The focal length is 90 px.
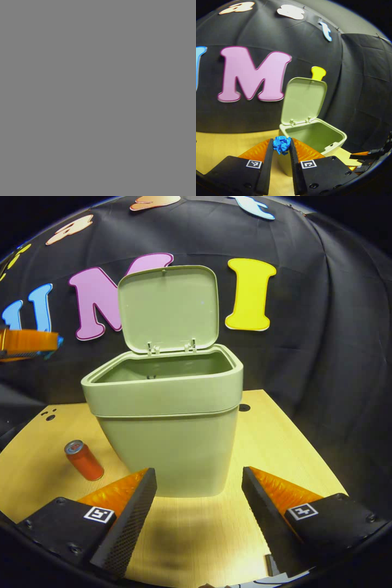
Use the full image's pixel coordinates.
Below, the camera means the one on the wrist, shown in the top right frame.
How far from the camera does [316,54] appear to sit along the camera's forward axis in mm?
545

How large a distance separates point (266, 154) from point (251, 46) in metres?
0.470

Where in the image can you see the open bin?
(312, 136)

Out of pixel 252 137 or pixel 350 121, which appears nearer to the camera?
pixel 252 137

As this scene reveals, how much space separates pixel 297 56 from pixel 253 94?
0.352 metres

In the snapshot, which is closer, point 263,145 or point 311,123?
point 263,145

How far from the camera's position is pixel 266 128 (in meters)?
0.530

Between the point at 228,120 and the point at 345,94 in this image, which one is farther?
the point at 345,94

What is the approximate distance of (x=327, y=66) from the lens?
25.75 inches

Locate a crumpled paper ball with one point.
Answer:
(281, 144)

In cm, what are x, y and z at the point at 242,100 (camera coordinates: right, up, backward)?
(-25.7, -1.4, -38.5)

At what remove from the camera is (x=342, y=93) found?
804mm

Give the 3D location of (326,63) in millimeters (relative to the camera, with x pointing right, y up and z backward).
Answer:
(283, 326, -637)

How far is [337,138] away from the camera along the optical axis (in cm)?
30.2

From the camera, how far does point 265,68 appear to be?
391 mm

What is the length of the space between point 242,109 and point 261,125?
6.94 inches

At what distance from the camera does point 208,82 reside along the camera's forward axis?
0.251m

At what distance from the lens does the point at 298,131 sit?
1.201 ft

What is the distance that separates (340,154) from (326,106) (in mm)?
553
